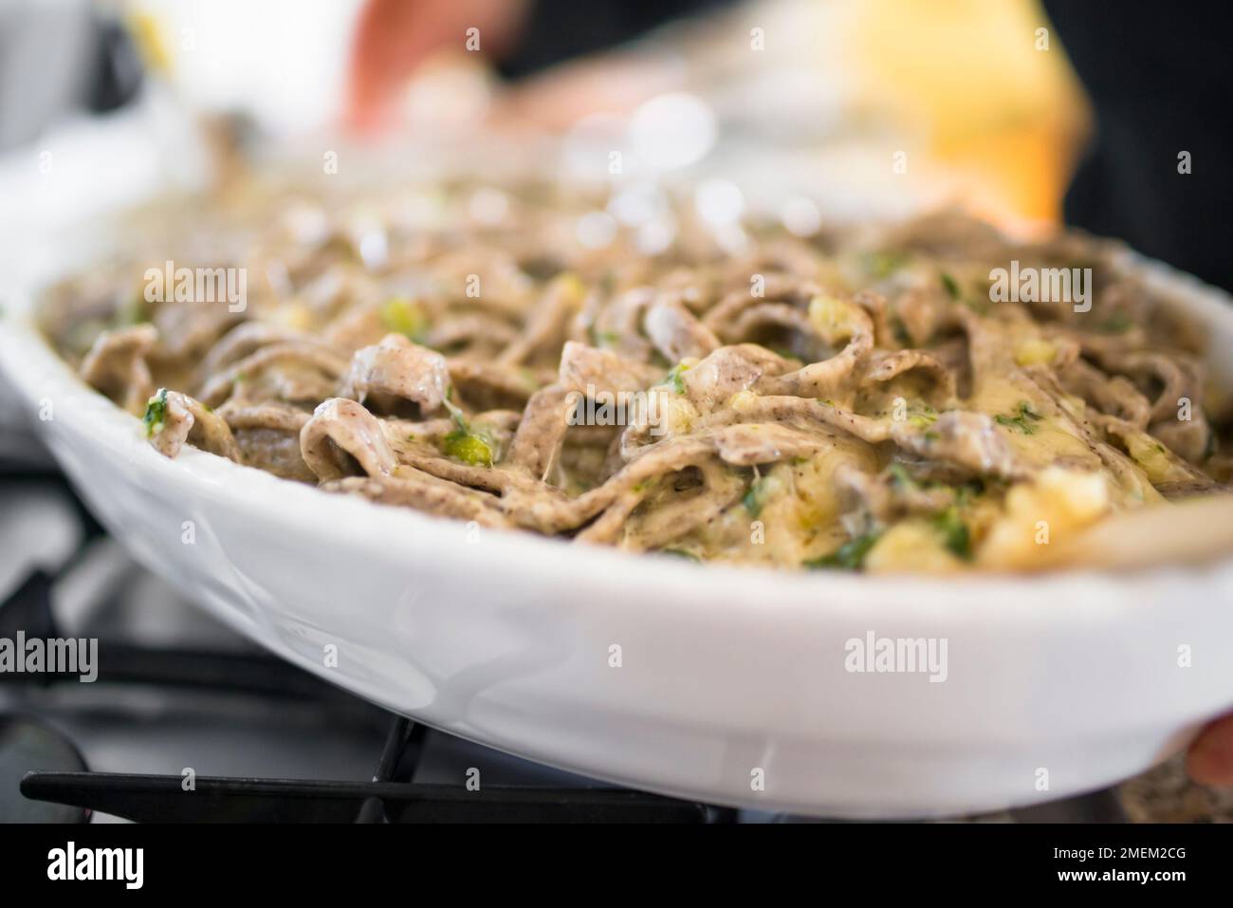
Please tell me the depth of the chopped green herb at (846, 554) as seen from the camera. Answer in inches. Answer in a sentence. That's 10.7 inches.
